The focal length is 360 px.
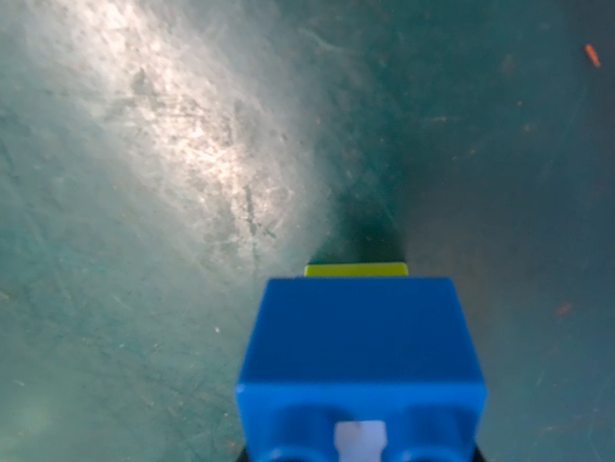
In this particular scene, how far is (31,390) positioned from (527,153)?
0.614 feet

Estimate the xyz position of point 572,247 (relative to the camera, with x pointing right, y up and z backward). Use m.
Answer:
(0.082, -0.005, -0.101)

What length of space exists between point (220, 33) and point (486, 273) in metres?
0.097

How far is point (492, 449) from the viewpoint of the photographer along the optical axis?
0.155 meters

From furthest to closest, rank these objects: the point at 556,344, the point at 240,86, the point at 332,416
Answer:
the point at 556,344, the point at 240,86, the point at 332,416

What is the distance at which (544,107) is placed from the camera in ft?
0.269

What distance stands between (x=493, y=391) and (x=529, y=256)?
6.0 cm

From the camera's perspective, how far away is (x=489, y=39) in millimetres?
76

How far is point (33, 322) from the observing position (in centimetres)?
13.1

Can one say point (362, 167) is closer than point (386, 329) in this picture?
No

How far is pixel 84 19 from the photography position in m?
0.082

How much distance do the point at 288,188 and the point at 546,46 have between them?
0.071m

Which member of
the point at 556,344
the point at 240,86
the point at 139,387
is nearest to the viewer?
the point at 240,86

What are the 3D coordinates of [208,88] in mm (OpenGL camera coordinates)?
(-23, 32, -88)

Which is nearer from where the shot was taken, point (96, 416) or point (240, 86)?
point (240, 86)

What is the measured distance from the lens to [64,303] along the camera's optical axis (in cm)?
12.6

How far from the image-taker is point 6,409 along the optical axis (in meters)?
0.155

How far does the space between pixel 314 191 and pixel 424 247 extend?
0.121 feet

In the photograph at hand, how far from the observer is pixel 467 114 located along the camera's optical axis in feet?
0.278

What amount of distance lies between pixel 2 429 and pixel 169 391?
0.074m

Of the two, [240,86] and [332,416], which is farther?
[240,86]

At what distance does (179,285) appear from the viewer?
4.67 inches

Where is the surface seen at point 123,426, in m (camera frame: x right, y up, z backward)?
(-0.073, -0.073, -0.158)
